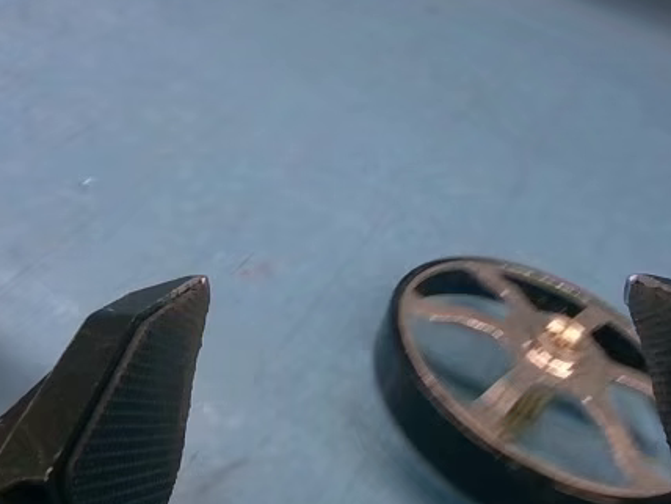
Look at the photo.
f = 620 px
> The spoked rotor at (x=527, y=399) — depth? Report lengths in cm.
About 17.6 centimeters
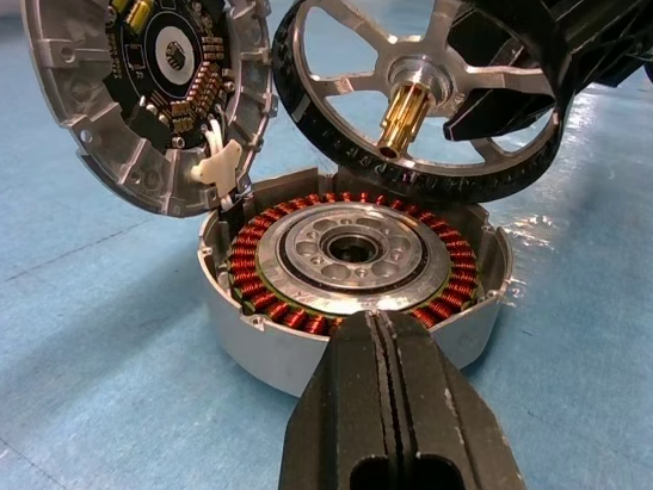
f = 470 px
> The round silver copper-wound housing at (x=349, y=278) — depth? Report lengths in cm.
About 13.6 centimeters
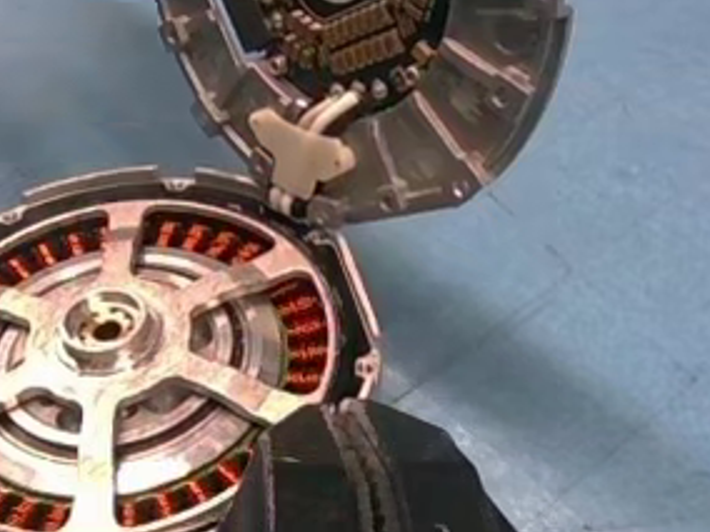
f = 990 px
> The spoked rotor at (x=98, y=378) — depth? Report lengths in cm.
About 16.9 centimeters
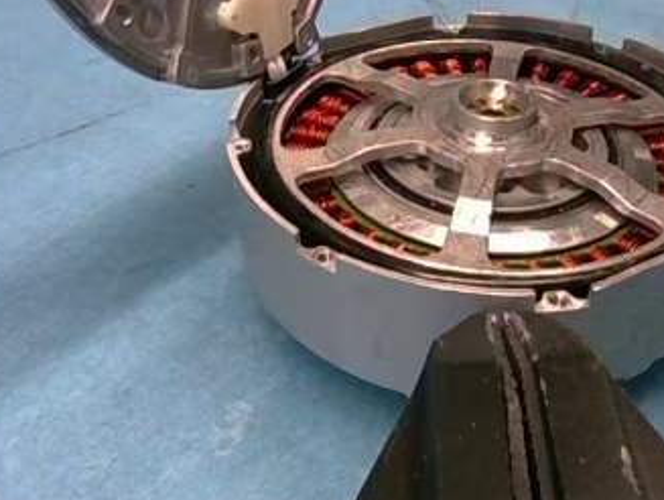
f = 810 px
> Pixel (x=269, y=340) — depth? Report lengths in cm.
About 14.8 centimeters
